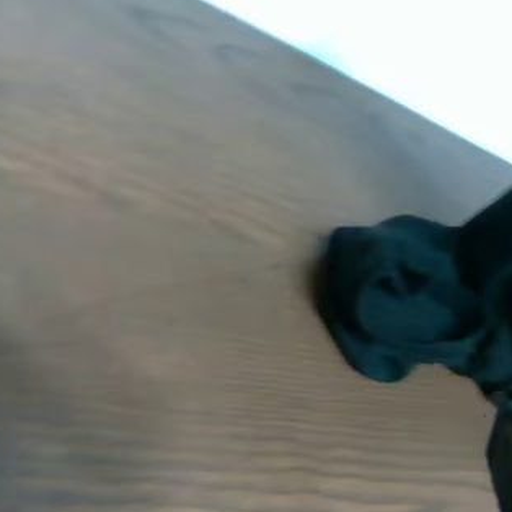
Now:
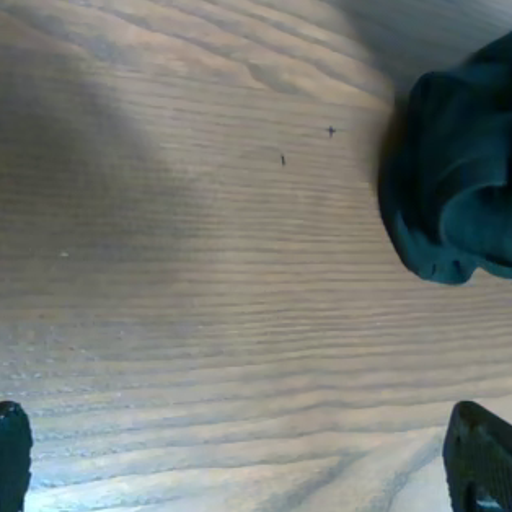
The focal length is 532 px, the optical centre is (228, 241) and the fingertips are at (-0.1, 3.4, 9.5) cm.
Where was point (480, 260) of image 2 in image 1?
[409, 350]
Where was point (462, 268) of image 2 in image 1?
[398, 364]
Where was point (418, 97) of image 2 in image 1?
[332, 241]
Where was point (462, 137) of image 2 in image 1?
[364, 252]
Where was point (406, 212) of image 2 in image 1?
[342, 320]
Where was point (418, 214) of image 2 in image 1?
[347, 316]
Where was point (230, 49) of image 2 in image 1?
[195, 208]
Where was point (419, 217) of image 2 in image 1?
[348, 318]
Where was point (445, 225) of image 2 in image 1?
[364, 313]
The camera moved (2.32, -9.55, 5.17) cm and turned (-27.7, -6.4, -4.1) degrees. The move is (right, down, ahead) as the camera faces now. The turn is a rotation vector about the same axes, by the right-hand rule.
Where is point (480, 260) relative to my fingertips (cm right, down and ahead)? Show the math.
Match in image 1: (409, 350)
Lens distortion: small
With the camera's turn undone = (409, 350) rotated by (27.7, 6.4, 4.1) degrees = (483, 102)
Parallax in y = 102 - 260 = -158 px
Pixels from centre = 102 - 241 = -139 px
Depth = (focal length * move down - pixels from centre * move ahead) / parallax = (532 * (-9.55) - (-139) * 5.17) / (-158) = (-5080.6 - (-718.63)) / (-158) = -4361.97 / (-158) = 27.6 cm
Right of the camera = (x - centre x) * depth / focal length = (480 - 228) * 27.6 / 532 = 13.1 cm
Down from the camera = (y - centre y) * depth / focal length = (260 - 241) * 27.6 / 532 = 1.0 cm
Offset = (right, down, depth) - fingertips = (13.1, 1.0, 27.6) - (-0.1, 3.4, 9.5) = (13.2, -2.4, 18.1) cm
Between the fingers? no
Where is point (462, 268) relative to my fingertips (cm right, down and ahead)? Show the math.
Match in image 1: (398, 364)
Lens distortion: small
With the camera's turn undone = (398, 364) rotated by (27.7, 6.4, 4.1) degrees = (467, 116)
Parallax in y = 116 - 268 = -152 px
Pixels from centre = 116 - 241 = -125 px
Depth = (focal length * move down - pixels from centre * move ahead) / parallax = (532 * (-9.55) - (-125) * 5.17) / (-152) = (-5080.6 - (-646.25)) / (-152) = -4434.35 / (-152) = 29.2 cm
Right of the camera = (x - centre x) * depth / focal length = (462 - 228) * 29.2 / 532 = 12.8 cm
Down from the camera = (y - centre y) * depth / focal length = (268 - 241) * 29.2 / 532 = 1.5 cm
Offset = (right, down, depth) - fingertips = (12.8, 1.5, 29.2) - (-0.1, 3.4, 9.5) = (12.9, -1.9, 19.7) cm
Between the fingers? no
